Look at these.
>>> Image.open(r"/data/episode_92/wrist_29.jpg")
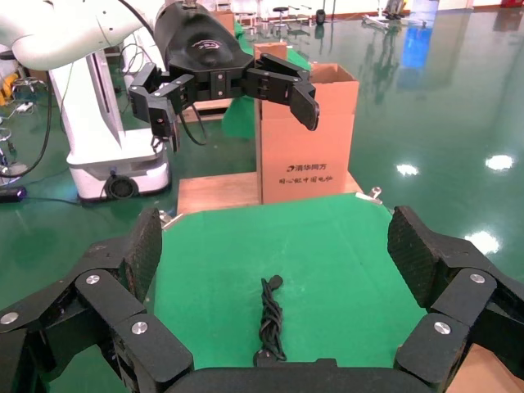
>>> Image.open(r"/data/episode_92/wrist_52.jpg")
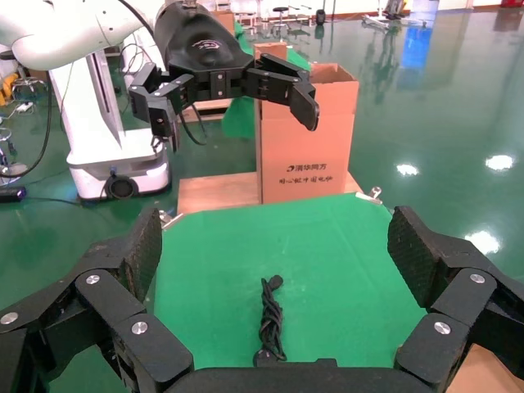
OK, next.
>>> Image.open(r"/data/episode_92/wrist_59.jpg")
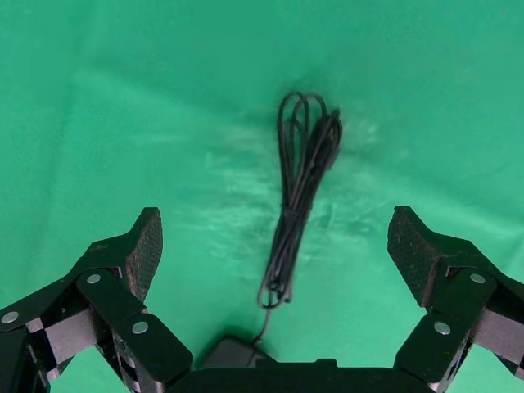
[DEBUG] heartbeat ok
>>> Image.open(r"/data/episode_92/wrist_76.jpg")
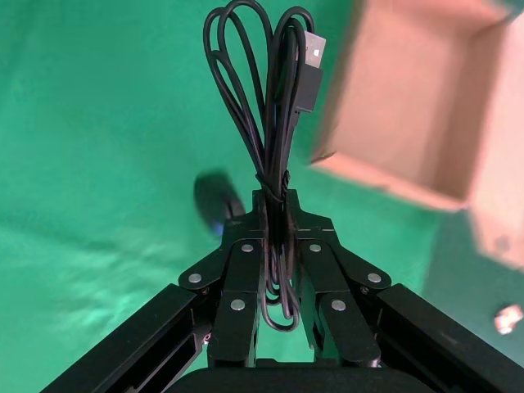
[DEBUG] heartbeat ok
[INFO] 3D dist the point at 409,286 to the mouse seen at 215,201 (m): 0.26
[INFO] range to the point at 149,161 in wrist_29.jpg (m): 2.30
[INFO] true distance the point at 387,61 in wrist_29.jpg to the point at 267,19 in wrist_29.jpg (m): 2.11
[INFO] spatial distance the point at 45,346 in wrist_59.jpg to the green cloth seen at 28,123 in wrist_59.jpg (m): 0.18
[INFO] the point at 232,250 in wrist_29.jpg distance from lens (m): 0.84
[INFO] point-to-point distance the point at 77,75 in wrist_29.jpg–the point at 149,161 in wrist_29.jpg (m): 0.64
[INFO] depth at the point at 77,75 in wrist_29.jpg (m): 1.95
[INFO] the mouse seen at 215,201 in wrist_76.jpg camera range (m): 0.36
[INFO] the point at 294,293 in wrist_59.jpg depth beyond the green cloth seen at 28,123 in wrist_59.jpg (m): 0.04
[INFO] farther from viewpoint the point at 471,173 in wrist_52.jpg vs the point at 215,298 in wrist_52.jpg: point at 471,173 in wrist_52.jpg
